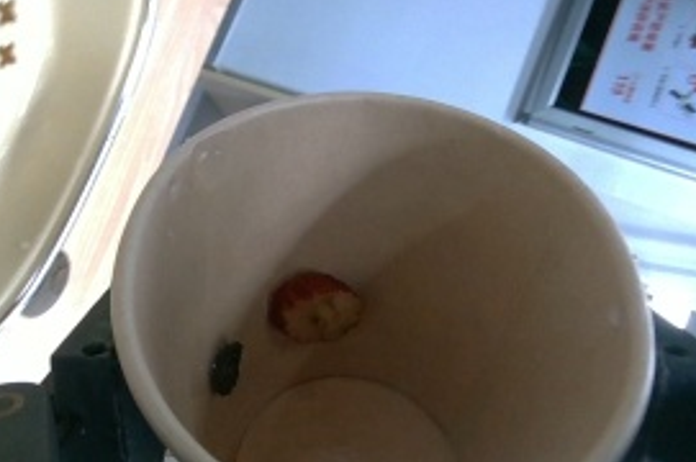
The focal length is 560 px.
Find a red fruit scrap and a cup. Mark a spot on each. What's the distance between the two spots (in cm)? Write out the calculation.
Red fruit scrap: pixel (314, 309), depth ≈ 13.3 cm
Cup: pixel (401, 442), depth ≈ 13.8 cm
Offset across the image ≈ 4.0 cm
Depth offset = 13.8 - 13.3 = 0.5 cm
Total distance = √(offset across the image² + depth offset²) = √(4.0² + 0.5²) = 4.0 cm
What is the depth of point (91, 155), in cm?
16.4
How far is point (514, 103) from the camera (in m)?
1.395
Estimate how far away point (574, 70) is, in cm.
136.7
